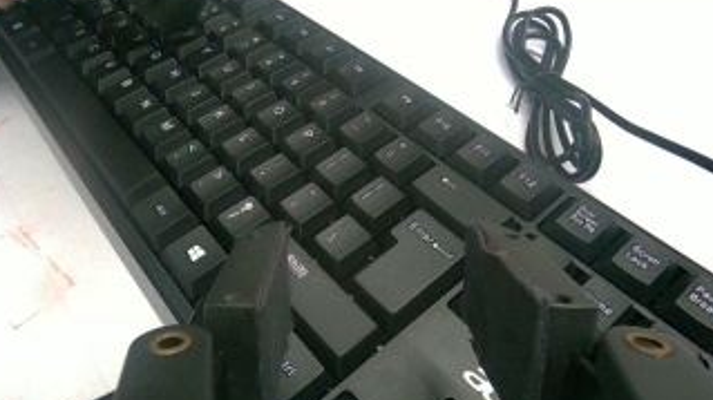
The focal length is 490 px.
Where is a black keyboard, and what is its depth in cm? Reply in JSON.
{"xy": [231, 128], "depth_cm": 18.7}
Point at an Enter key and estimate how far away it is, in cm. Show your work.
Pixel: (412, 273)
Edges: (388, 250), (437, 299)
Size in pixels = √((437 - 388)² + (299 - 250)²) = 69 px
Physical size ≈ 2.0 cm
Depth = focal length · physical size / size in pixels = 490 · 2.0 / 69 = 14.2 cm
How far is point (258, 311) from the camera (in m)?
0.072
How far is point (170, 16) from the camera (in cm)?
21.8
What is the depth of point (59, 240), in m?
0.184
